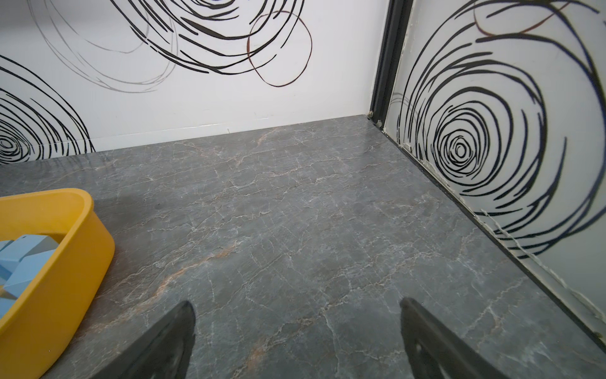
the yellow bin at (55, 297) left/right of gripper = left
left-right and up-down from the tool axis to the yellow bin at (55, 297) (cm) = 18.2 left, then 5.2 down
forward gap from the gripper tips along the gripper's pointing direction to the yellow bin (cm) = 4.4
